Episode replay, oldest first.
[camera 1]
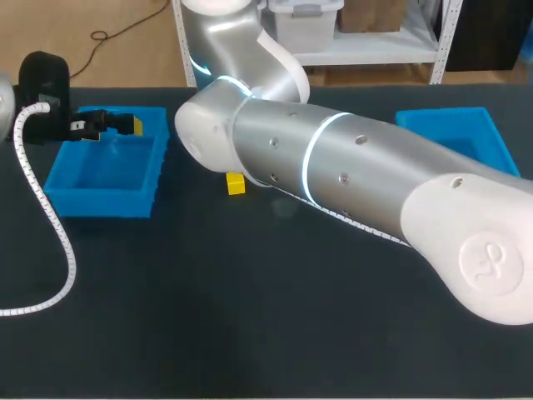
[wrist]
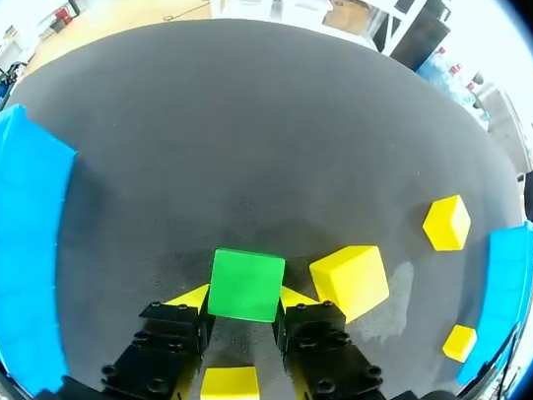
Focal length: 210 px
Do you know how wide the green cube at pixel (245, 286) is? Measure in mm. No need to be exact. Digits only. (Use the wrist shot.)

32

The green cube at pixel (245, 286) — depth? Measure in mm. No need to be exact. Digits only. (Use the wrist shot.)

89

